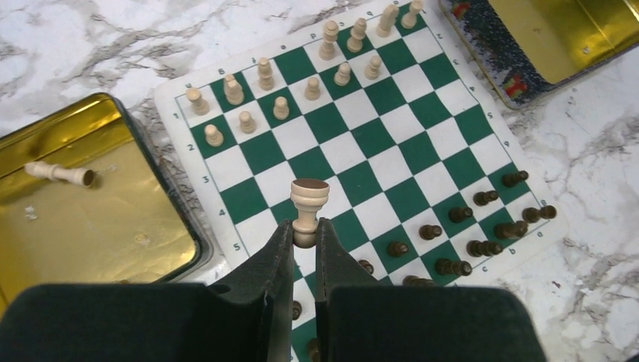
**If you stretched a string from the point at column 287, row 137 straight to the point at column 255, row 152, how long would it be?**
36 mm

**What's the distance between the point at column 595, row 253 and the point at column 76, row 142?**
545 mm

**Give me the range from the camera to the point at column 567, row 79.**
326 mm

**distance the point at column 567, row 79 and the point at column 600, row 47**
136 mm

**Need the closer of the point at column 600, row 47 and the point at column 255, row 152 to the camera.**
the point at column 255, row 152

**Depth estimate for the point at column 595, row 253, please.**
347 mm

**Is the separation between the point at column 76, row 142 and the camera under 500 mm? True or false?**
true

